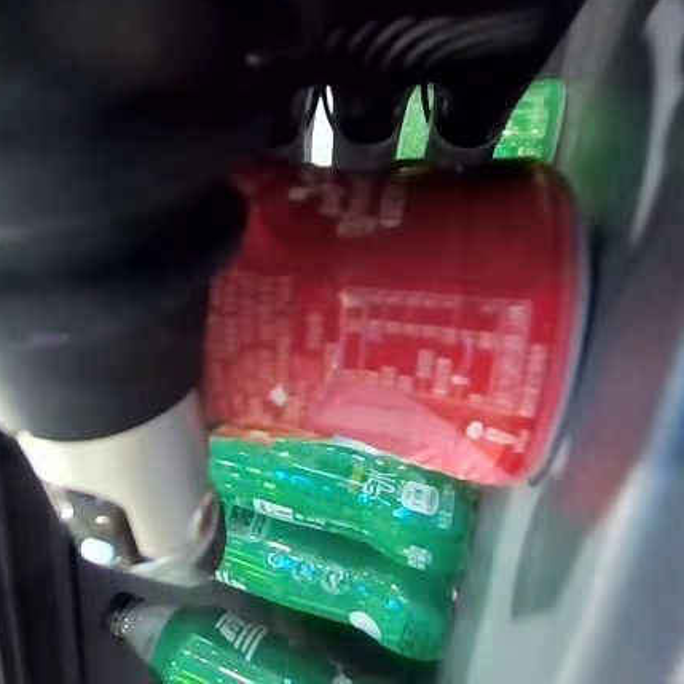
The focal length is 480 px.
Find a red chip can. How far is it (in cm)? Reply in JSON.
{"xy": [396, 316], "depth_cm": 9.0}
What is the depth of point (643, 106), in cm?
8.0
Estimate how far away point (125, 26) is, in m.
0.043
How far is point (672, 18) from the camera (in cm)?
7.2
